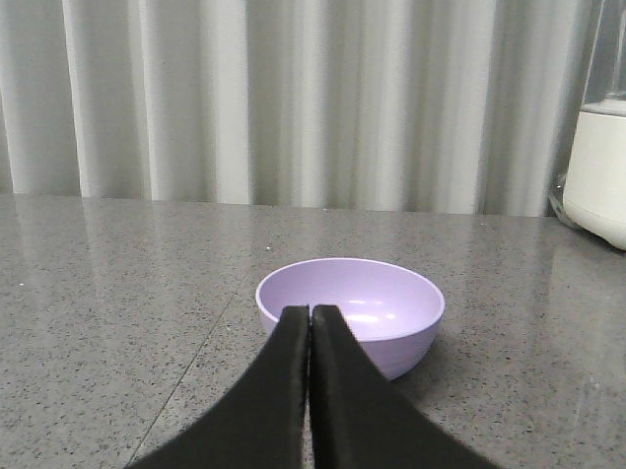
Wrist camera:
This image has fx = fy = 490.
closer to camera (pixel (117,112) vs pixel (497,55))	pixel (497,55)
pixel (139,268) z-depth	53.6 cm
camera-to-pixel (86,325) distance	41.6 cm
